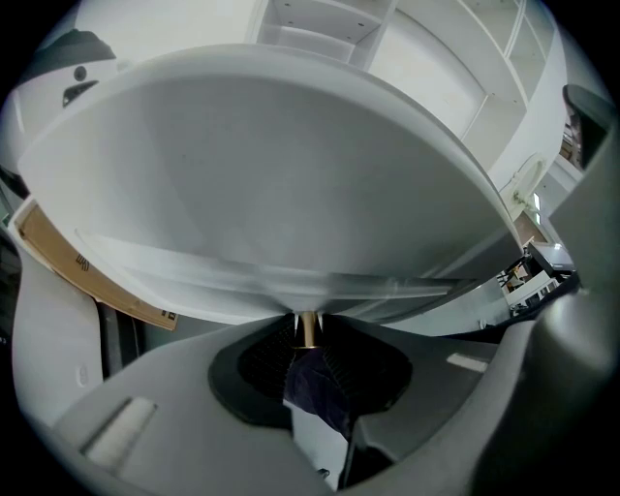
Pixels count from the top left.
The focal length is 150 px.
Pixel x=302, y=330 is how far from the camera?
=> 93 mm.
